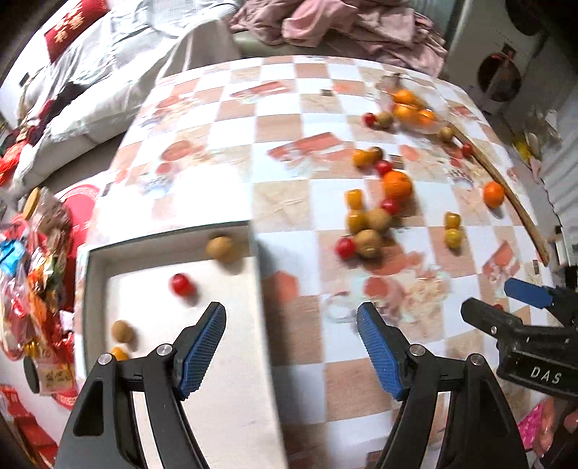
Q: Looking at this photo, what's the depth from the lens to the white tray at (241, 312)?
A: ~0.190 m
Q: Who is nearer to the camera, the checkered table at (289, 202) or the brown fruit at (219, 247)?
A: the brown fruit
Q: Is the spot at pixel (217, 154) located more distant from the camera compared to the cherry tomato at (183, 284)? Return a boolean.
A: true
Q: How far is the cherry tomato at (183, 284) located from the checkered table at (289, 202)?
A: ~0.134 m
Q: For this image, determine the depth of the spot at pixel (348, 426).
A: ~0.153 m
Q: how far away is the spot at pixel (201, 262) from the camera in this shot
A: ~0.208 m
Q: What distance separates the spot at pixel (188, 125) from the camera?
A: ~0.287 m
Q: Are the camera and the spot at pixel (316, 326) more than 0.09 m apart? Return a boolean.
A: true
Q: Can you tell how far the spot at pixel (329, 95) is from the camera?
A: ~0.303 m
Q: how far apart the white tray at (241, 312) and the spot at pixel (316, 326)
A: ~0.069 m
